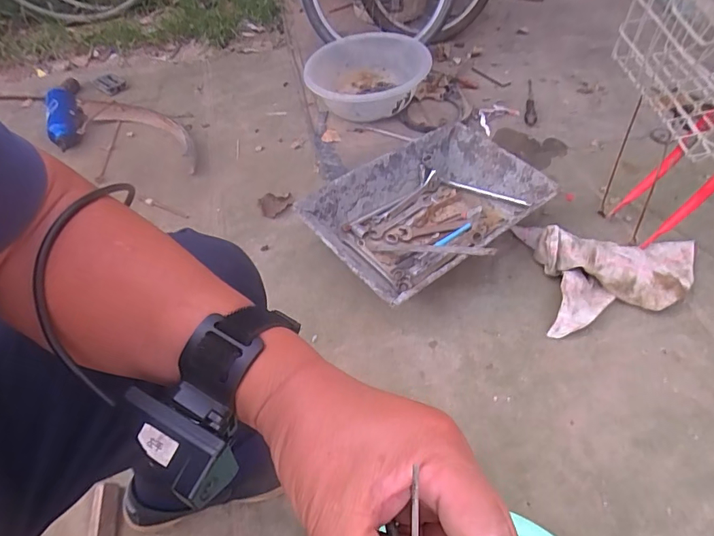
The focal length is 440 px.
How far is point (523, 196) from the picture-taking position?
921mm

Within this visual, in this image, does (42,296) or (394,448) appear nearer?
(394,448)

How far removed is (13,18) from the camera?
5.213ft

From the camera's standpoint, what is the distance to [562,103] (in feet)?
3.88

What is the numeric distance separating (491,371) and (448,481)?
612 mm

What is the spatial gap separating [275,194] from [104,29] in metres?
1.10

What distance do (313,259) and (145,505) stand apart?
1.684 feet

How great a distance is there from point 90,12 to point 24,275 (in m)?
1.87

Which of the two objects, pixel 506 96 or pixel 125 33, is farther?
pixel 125 33

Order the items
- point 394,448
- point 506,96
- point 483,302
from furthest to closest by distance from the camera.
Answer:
point 506,96, point 483,302, point 394,448

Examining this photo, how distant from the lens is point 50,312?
0.25 meters

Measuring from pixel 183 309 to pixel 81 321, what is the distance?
57 mm

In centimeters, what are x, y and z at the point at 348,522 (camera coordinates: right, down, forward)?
(-0.3, 9.9, 17.2)

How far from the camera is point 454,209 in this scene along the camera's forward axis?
973mm

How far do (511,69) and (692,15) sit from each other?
732 millimetres

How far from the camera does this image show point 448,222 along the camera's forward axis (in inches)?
37.23

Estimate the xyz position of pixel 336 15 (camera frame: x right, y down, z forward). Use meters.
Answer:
(-0.072, -0.910, 1.595)

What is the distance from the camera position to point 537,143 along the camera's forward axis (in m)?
1.07

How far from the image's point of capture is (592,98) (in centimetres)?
113.8

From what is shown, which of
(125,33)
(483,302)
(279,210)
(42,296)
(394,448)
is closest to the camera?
(394,448)

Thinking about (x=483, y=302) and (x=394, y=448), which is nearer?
(x=394, y=448)

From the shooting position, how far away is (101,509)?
0.63 meters

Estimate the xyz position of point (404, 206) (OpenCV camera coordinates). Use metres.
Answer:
(0.105, -0.136, 0.979)
